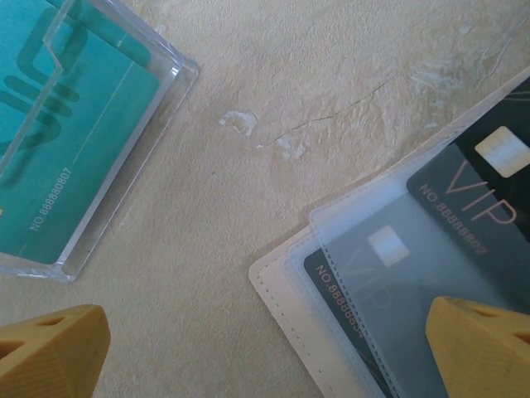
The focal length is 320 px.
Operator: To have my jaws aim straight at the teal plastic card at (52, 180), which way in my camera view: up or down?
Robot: up
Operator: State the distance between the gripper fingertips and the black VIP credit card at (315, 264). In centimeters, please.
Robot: about 2.6 cm
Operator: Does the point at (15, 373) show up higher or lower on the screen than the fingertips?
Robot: lower
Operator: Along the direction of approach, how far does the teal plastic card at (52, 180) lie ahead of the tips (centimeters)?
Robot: about 3.9 cm
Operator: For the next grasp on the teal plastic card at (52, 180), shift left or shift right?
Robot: left
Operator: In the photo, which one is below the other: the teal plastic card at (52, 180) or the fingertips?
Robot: the fingertips
